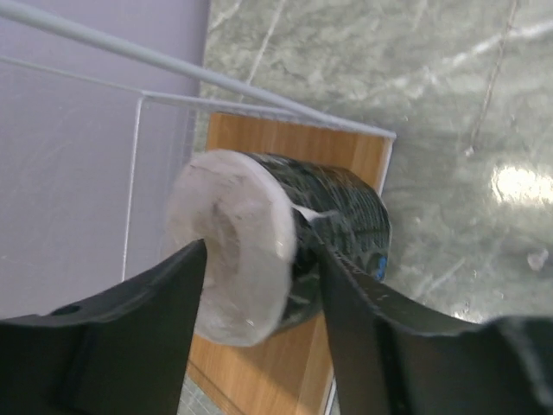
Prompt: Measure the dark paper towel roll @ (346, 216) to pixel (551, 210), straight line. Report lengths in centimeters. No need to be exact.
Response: The actual distance between the dark paper towel roll @ (346, 216) and pixel (551, 210) is close to 11 cm.

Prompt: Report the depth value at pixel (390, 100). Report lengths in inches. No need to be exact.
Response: The range from the camera to pixel (390, 100) is 9 in.

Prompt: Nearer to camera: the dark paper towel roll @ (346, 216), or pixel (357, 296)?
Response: Comparing the dark paper towel roll @ (346, 216) and pixel (357, 296), the smaller distance from the camera belongs to pixel (357, 296).

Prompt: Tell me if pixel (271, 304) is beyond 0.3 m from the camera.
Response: no

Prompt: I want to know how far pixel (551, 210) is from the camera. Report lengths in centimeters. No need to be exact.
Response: The camera sees pixel (551, 210) at a depth of 17 cm.

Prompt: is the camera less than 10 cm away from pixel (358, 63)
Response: no

